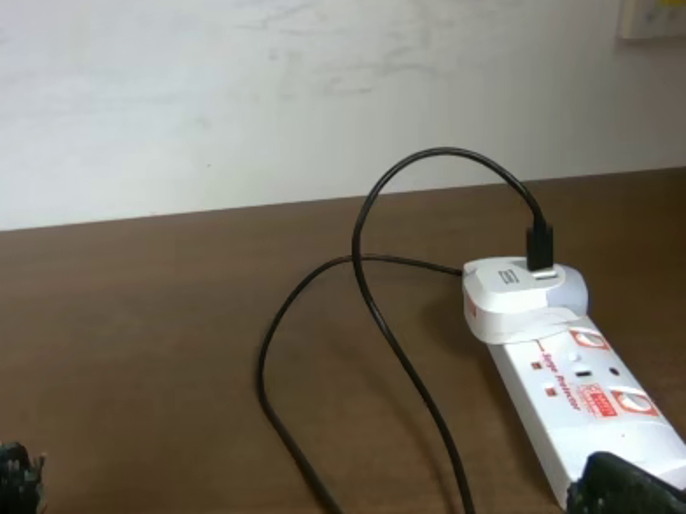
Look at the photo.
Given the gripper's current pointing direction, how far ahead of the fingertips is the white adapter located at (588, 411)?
6.5 inches
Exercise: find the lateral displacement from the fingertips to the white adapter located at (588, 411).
right by 5.6 inches
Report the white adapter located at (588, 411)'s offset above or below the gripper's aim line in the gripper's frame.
down by 4.6 inches
